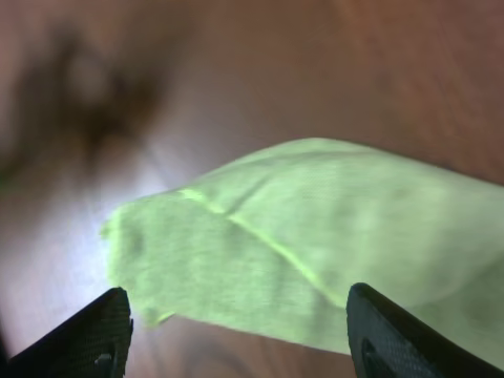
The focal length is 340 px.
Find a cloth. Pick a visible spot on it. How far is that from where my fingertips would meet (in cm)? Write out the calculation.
Where the fingertips would meet: pixel (231, 312), depth ≈ 9.5 cm
Cloth: pixel (319, 242), depth ≈ 24.3 cm
Forward = object depth − fingertip depth = 24.3 − 9.5 = 14.8 cm
Right of the fingertips ≈ 6.3 cm
Down from the fingertips ≈ 0.4 cm
Total distance = √(forward² + right² + down²) = √(14.8² + 6.3² + 0.4²) = 16.1 cm
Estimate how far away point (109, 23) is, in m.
0.312
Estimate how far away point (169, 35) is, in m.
0.299
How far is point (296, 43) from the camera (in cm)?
27.6
